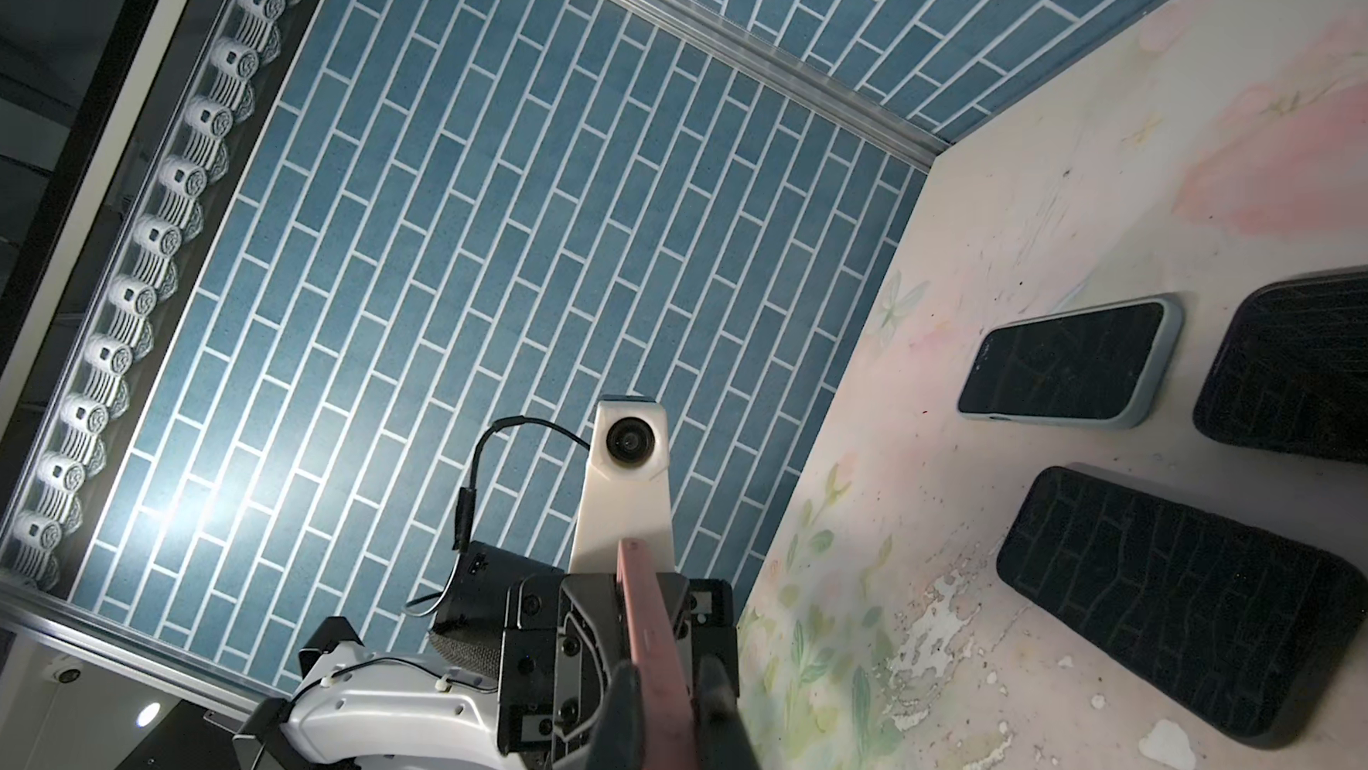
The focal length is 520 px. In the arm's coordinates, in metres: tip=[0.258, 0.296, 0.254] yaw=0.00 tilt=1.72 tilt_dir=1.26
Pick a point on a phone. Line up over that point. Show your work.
Phone: pixel (1066, 369)
Spot straight below the gripper: (663, 691)
Gap right in the picture ≈ 0.149 m
Gap up in the picture ≈ 0.248 m
Picture right, in the arm's axes = (cos(yaw), sin(yaw)) = (cos(0.00), sin(0.00)) = (1.000, 0.000)
Picture up, in the arm's axes = (-sin(yaw), cos(yaw)) = (0.000, 1.000)
Move = gap right × picture right + gap up × picture up = 0.149 × (1.000, 0.000) + 0.248 × (0.000, 1.000) = (0.149, 0.248) m
New position = tip + move = (0.258, 0.296) + (0.149, 0.248) = (0.407, 0.544) m
Length of the move = √(0.149² + 0.248²) = 0.289 m
Lined up before moving (within 0.02 m)? 0.289 ≥ 0.02, so no
